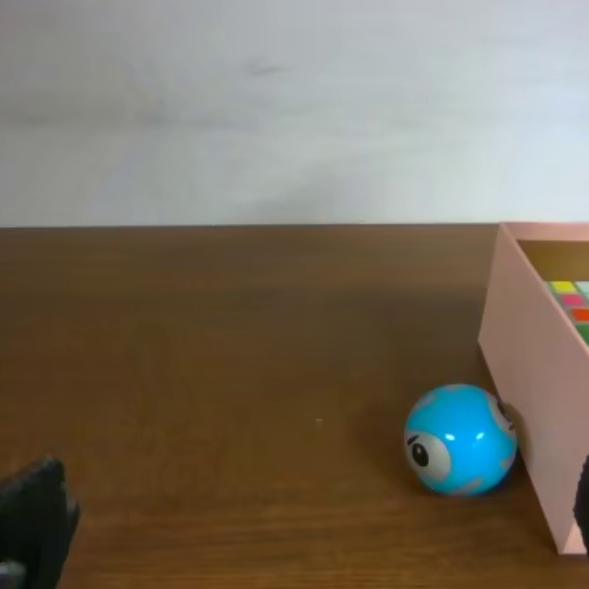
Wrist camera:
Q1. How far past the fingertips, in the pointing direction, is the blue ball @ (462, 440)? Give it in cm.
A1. 14 cm

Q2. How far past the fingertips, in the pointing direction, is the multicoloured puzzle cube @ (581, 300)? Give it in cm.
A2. 26 cm

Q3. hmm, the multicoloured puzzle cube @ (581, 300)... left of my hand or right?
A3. right

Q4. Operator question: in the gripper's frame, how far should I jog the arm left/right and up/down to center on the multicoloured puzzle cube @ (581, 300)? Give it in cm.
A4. right by 18 cm; down by 9 cm

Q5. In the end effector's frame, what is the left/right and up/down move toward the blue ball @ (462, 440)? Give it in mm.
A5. right by 67 mm; down by 110 mm

